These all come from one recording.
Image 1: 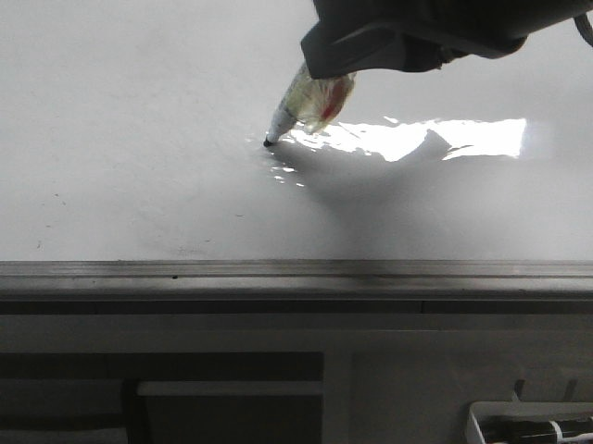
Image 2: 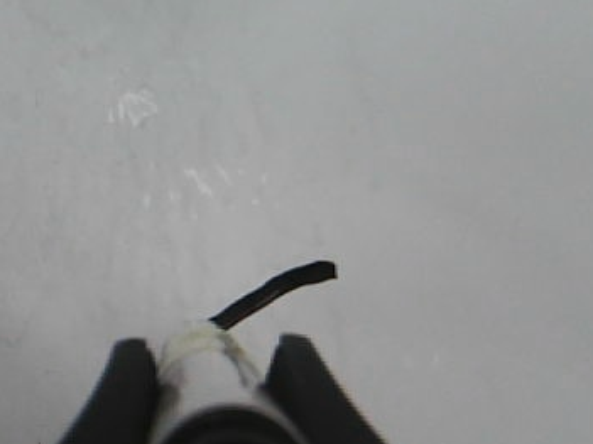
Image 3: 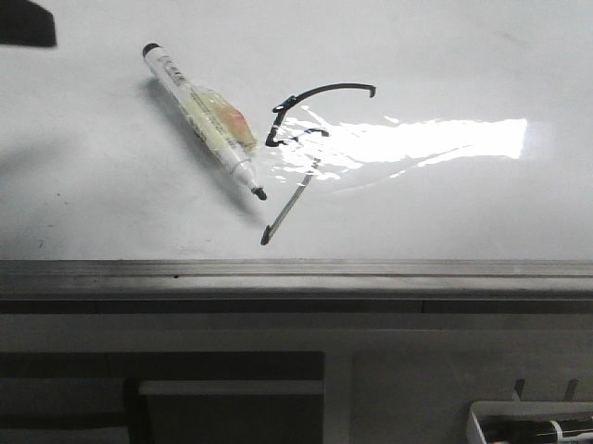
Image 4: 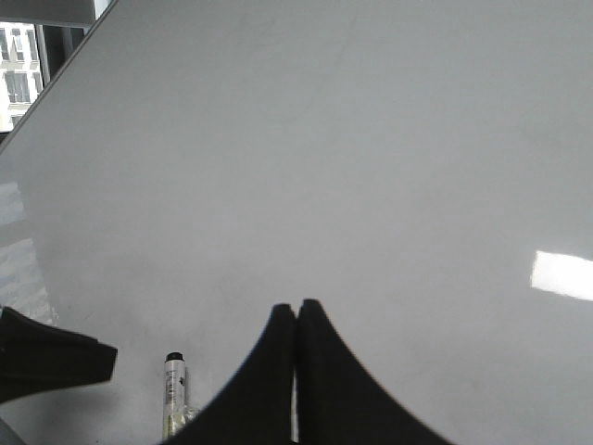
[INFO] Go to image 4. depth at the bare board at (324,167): 16.5 inches
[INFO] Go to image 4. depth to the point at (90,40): 32.9 inches
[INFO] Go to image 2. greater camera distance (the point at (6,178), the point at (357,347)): the point at (6,178)
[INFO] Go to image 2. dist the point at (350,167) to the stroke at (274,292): 1.3 inches
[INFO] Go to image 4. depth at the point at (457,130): 14.5 inches
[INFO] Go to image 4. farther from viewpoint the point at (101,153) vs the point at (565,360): the point at (101,153)
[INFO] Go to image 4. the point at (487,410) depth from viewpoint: 10.7 inches
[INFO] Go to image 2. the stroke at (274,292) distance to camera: 7.5 inches
